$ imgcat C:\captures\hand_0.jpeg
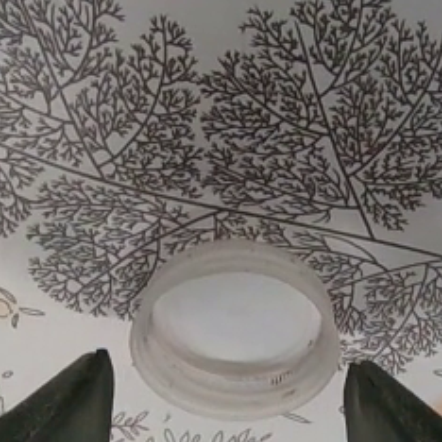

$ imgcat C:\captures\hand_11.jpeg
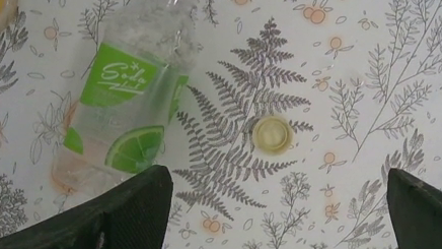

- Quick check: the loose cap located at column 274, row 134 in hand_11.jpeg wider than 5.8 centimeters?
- no
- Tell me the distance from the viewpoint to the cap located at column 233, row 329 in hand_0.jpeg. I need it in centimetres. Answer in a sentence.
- The distance between the camera and the cap located at column 233, row 329 in hand_0.jpeg comes out to 16.0 centimeters.
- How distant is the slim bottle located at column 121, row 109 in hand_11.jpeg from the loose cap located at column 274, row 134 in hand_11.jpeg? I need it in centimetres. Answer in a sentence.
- In the real scene, the loose cap located at column 274, row 134 in hand_11.jpeg and the slim bottle located at column 121, row 109 in hand_11.jpeg are separated by 11.6 centimeters, point to point.
